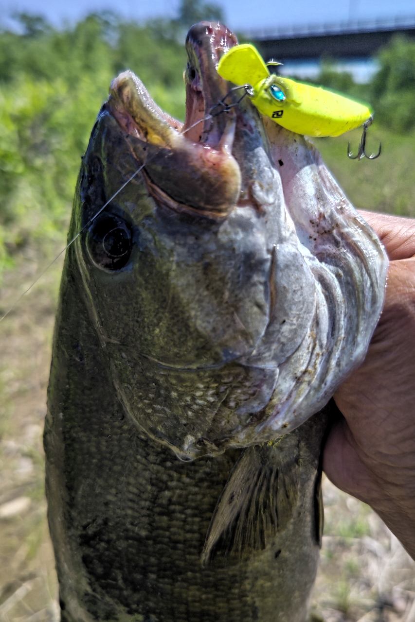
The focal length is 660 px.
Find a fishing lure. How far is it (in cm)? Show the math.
Position in the image: (292, 97)
Endpoints: (219, 62), (364, 133)
Size in pixels = sqrt((364 - 219)^2 + (133 - 62)^2) = 161 px
Actual size ≈ 4.7 cm
Depth = focal length * actual size / size in pixels = 660 * 4.7 / 161 = 19.3 cm
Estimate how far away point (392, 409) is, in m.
0.243
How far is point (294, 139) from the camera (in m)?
0.204
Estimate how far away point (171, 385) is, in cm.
20.2
